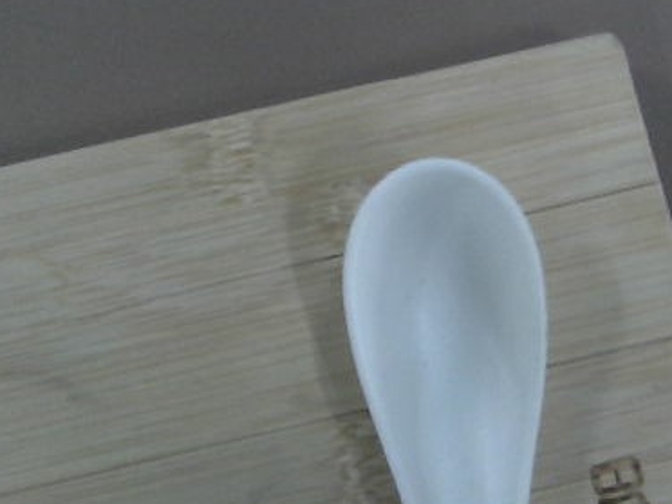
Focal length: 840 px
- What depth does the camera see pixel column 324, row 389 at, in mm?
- Estimated at 168 mm.
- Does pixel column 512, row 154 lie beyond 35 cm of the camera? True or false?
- false
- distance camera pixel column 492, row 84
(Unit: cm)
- It's 16.9 cm away.
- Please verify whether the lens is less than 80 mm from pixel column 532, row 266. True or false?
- false
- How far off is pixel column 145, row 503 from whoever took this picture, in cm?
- Depth: 17.0 cm.
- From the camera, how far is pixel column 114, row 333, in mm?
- Its depth is about 172 mm.
